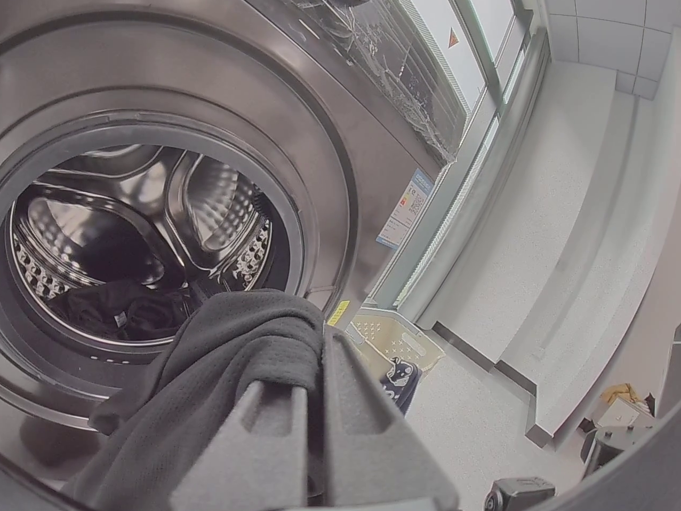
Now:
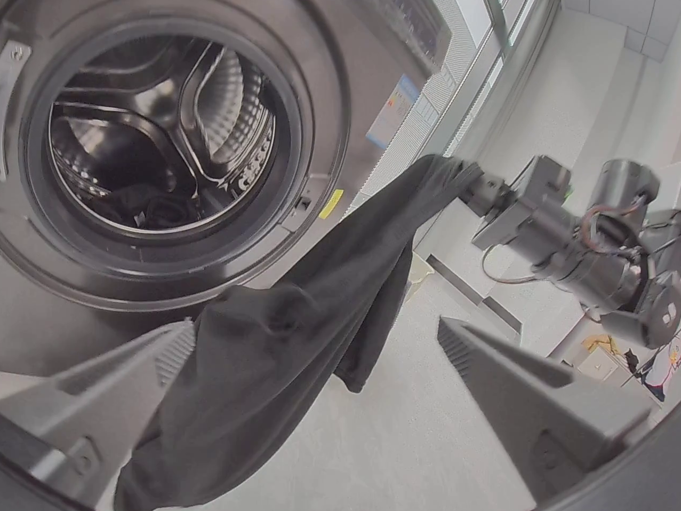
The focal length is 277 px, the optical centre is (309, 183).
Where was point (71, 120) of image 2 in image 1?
[49, 201]
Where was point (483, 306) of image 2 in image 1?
[496, 372]
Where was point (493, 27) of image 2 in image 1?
[487, 87]
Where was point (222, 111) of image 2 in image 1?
[214, 196]
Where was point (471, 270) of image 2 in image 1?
[479, 334]
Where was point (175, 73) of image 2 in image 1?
[163, 158]
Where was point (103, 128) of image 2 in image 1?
[84, 211]
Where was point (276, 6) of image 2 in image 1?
[272, 103]
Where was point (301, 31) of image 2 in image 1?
[303, 132]
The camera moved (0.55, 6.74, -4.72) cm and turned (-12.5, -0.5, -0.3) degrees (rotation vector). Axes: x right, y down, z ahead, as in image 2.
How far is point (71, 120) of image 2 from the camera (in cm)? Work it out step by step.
Same point in image 1: (49, 201)
Lens distortion: too large to triangulate
Depth: about 41.8 cm
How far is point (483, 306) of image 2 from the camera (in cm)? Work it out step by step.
Same point in image 1: (496, 372)
Lens distortion: too large to triangulate
Depth: about 210.4 cm
